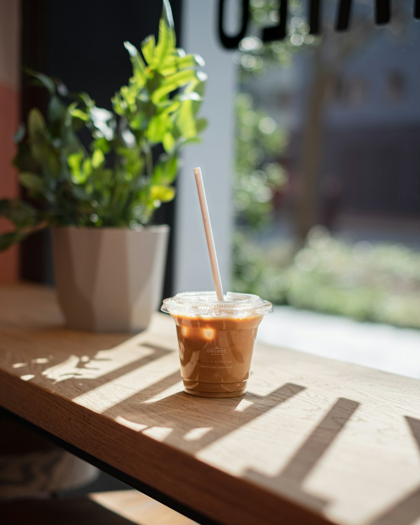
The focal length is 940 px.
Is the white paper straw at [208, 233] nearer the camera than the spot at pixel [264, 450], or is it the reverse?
The spot at pixel [264, 450]
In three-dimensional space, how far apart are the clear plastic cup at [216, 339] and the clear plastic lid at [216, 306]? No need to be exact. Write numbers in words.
Three centimetres
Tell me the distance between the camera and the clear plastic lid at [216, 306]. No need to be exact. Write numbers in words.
Eighty-four centimetres
